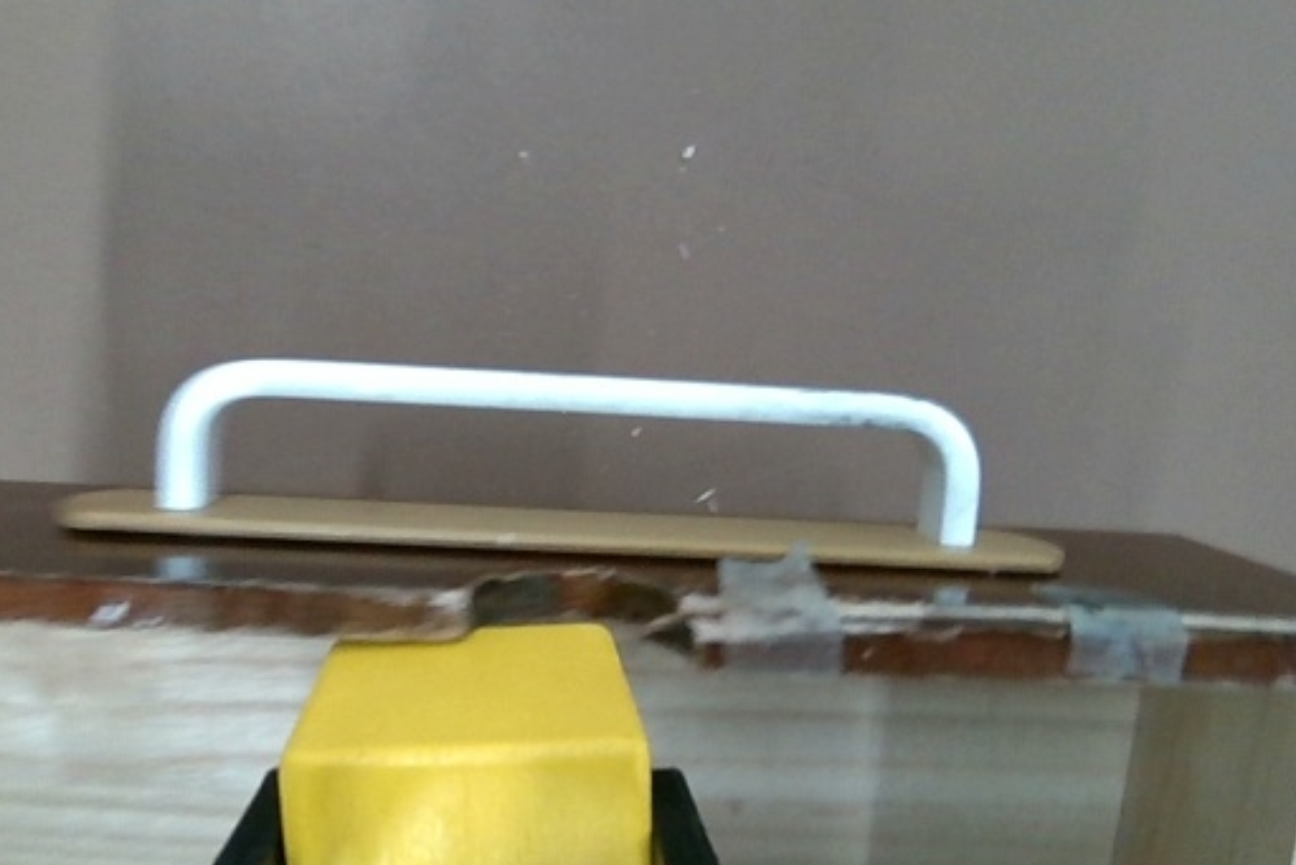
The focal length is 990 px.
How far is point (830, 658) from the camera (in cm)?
16.6
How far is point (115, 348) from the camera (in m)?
0.332
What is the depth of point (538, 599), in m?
0.178
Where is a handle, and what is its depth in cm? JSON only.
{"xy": [561, 391], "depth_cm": 19.3}
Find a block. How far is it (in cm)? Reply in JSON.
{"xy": [465, 835], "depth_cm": 12.9}
